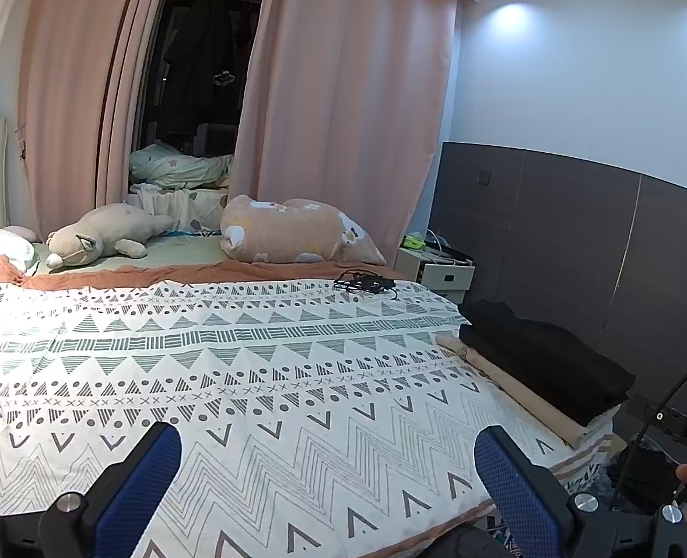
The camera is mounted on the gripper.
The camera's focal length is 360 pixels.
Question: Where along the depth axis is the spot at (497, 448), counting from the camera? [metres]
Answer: 0.10 metres

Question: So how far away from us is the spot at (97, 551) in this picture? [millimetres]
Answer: 50 millimetres

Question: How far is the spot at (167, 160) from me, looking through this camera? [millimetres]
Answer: 1670 millimetres

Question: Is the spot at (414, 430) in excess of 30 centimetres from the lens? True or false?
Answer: true

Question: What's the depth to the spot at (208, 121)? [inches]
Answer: 86 inches

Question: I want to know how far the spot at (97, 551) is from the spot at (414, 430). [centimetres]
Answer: 51 centimetres

